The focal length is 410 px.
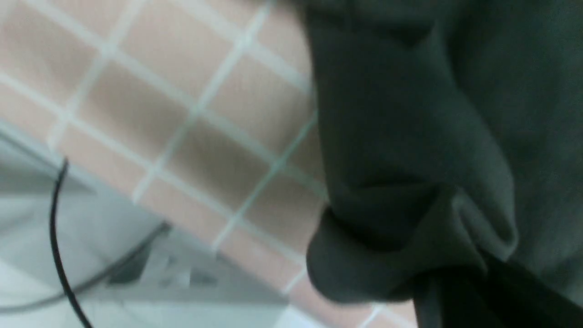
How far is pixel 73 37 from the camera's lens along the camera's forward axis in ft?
0.591

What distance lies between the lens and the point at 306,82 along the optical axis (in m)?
0.188

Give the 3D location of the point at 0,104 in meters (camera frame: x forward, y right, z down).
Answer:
(0.189, -0.137, -0.031)

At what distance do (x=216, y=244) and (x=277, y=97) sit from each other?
0.274 feet

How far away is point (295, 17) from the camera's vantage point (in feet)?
0.585

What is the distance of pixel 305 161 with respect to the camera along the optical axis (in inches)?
7.88

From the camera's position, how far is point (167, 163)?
0.200m

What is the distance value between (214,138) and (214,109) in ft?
0.045

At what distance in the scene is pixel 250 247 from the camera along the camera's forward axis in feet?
0.709

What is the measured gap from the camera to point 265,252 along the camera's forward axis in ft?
0.712

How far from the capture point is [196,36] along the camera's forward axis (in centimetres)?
18.0

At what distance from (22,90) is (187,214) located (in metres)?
0.093

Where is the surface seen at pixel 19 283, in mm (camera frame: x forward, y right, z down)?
(317, -215, 86)

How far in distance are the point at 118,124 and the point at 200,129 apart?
3.8 cm

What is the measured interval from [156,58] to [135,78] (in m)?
0.014

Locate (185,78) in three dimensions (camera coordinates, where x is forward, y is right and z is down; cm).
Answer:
(18.6, -5.1, -4.2)

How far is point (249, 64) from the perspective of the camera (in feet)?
0.603

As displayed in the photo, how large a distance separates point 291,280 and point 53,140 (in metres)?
0.136
